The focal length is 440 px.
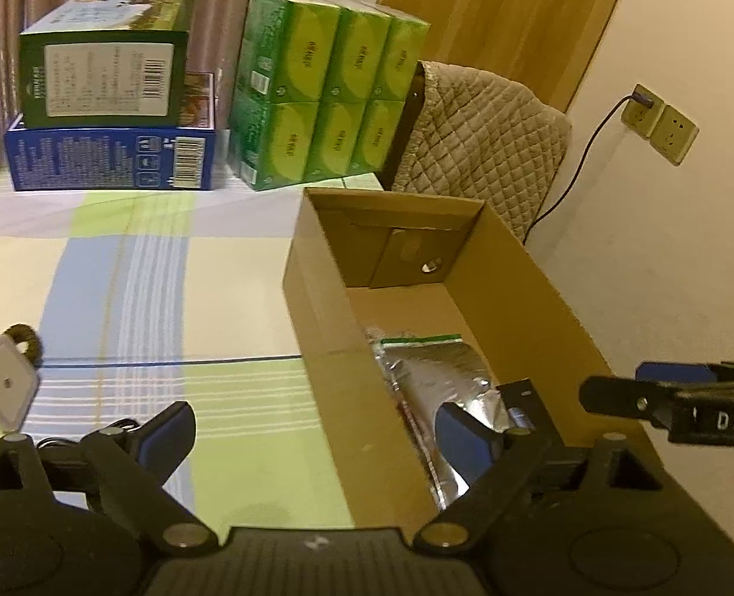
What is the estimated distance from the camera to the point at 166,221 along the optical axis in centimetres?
48.5

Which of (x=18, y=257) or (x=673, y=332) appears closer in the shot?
(x=18, y=257)

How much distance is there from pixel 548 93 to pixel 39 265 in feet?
3.125

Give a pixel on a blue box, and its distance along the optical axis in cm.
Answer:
[109, 161], 46.3 cm

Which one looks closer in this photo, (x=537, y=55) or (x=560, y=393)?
(x=560, y=393)

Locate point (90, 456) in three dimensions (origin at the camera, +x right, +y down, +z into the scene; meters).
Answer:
(-0.058, 0.034, 0.076)

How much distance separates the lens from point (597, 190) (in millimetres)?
827

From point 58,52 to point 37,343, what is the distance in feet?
1.039

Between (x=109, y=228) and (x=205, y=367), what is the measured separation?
0.220 meters

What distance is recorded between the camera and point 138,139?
1.502 feet

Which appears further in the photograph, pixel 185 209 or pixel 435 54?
pixel 435 54

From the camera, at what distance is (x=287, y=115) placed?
1.714ft

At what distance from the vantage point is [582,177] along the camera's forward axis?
0.861 metres

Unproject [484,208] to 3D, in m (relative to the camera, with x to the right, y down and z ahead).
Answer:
(0.133, -0.100, 0.477)

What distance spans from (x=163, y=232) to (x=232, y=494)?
1.023ft

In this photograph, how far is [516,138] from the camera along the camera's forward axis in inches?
32.12

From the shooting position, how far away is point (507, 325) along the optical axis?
0.458m

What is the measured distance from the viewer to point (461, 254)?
1.720ft
